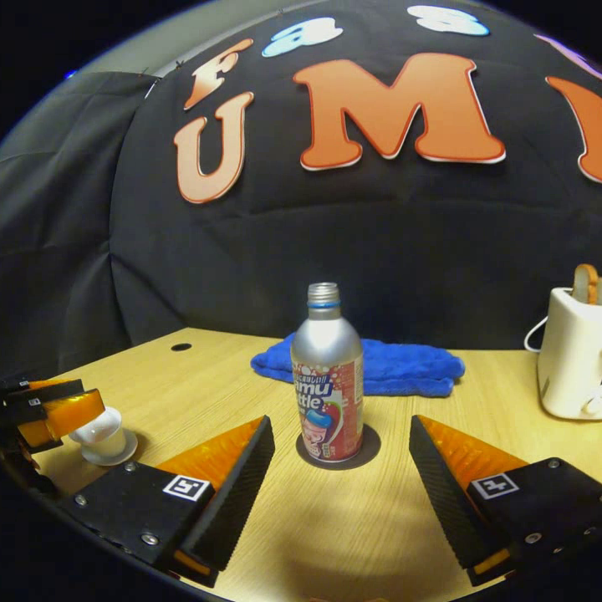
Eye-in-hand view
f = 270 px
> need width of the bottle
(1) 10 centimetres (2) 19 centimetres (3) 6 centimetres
3
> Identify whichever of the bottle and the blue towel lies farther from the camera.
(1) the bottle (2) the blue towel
2
